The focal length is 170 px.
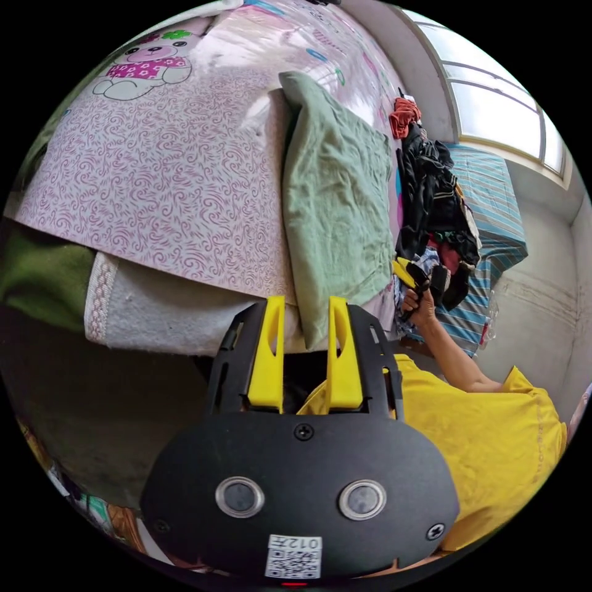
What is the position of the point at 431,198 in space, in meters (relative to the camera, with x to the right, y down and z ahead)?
(0.617, -0.474, 0.572)

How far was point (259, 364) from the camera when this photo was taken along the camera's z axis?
2.94 inches

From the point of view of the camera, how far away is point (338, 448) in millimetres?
42

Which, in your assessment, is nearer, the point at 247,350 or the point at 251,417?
the point at 251,417

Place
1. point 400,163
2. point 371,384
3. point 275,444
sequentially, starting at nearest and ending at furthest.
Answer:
point 275,444, point 371,384, point 400,163

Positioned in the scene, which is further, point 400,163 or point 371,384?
point 400,163

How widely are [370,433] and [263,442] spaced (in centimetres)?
3.5

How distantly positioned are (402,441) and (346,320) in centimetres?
6.8

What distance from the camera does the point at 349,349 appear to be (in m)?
0.081

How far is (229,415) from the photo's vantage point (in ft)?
0.165

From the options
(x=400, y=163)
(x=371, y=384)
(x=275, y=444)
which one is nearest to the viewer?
(x=275, y=444)

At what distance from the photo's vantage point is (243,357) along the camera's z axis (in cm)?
7.7

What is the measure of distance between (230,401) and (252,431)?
19mm

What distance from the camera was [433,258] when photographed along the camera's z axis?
0.724 m

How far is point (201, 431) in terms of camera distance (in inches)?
1.73

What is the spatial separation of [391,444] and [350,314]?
0.240 ft

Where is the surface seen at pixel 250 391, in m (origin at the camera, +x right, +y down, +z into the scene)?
(-0.019, 0.037, 0.064)

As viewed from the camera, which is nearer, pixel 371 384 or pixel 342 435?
pixel 342 435

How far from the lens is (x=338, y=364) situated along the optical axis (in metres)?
0.075

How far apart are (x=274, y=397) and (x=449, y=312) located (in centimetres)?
168.5

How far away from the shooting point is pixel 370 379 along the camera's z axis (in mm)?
68

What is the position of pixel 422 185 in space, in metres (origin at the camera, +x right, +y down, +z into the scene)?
(0.557, -0.512, 0.548)
